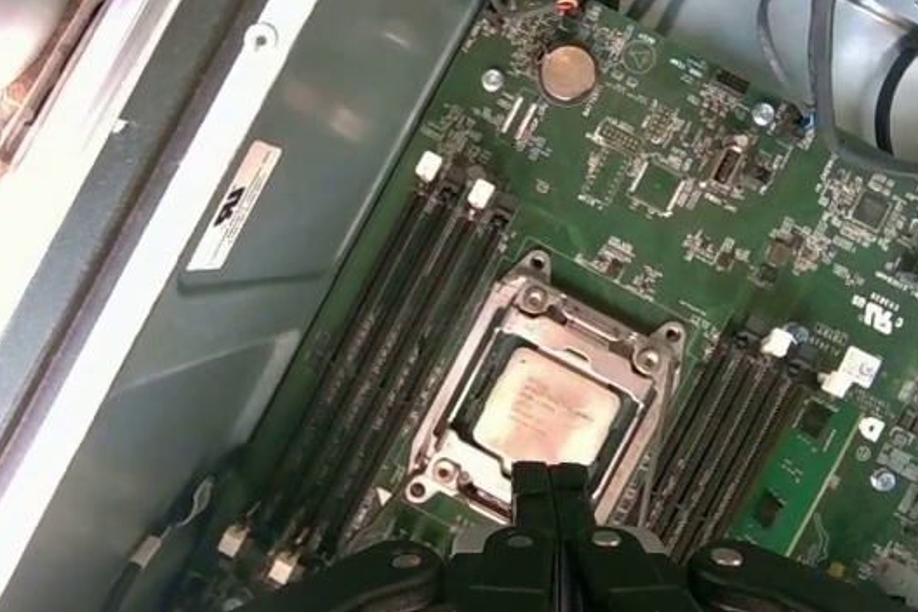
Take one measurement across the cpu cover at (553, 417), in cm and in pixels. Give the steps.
Real span: about 7.7 cm
Endpoints: (452, 365), (640, 463)
Apparent span = sqrt((640 - 452)^2 + (463 - 365)^2) = 212 px
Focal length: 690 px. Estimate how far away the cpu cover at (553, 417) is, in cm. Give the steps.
Distance from the camera = focal length * real span / apparent span = 690 * 7.7 / 212 = 25.1 cm
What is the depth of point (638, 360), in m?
0.244
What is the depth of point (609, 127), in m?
0.255
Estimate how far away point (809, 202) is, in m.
0.253
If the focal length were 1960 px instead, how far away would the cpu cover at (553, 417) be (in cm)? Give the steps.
Distance from the camera = focal length * real span / apparent span = 1960 * 7.7 / 212 = 71.2 cm
